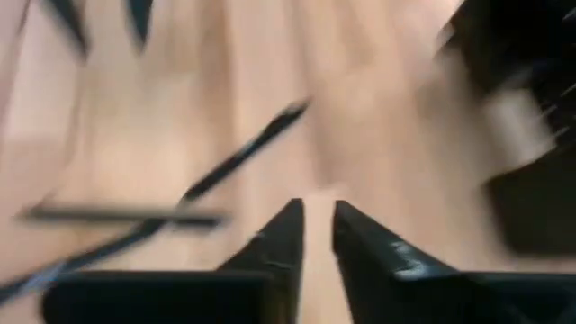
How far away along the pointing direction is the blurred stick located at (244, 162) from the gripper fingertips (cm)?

14.8

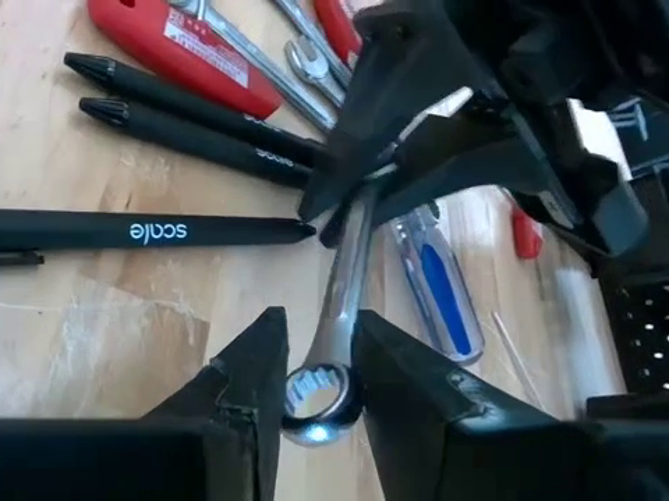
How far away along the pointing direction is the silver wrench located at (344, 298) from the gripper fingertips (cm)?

1.5

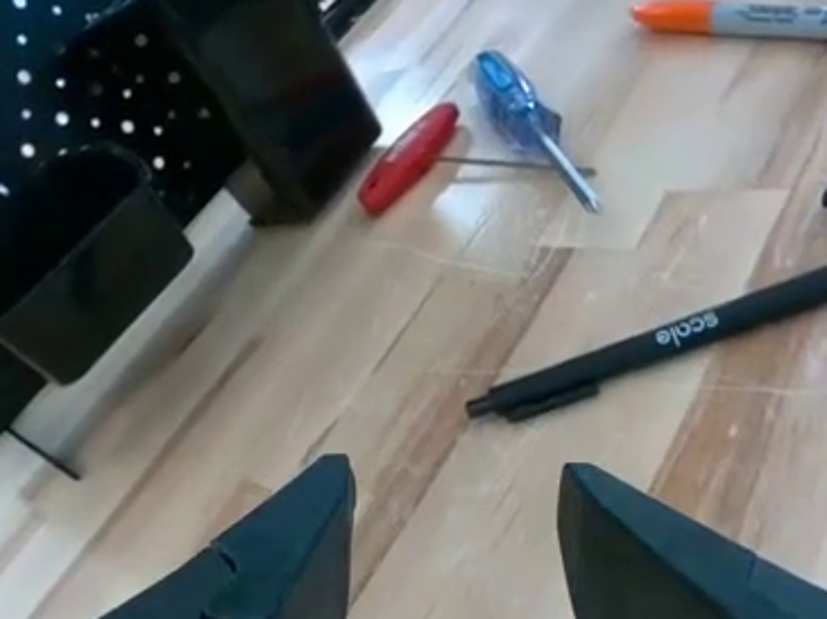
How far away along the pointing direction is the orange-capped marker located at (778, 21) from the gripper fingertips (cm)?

23.7

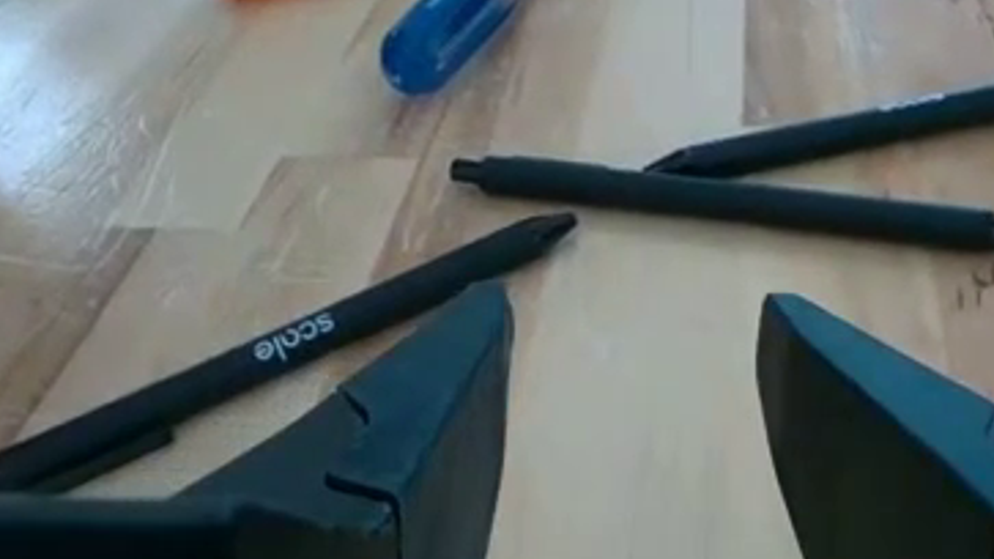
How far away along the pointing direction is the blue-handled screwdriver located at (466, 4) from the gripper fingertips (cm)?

19.4

